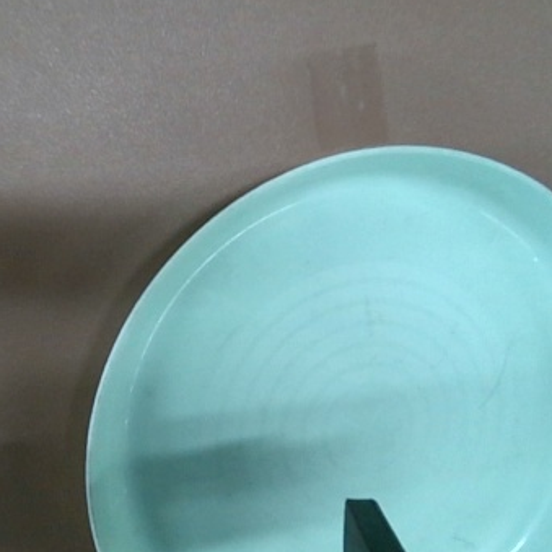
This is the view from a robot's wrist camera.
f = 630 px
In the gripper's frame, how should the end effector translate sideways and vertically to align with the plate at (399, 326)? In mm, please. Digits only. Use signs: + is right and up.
(75, 42)
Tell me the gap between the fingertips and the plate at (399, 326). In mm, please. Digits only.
97
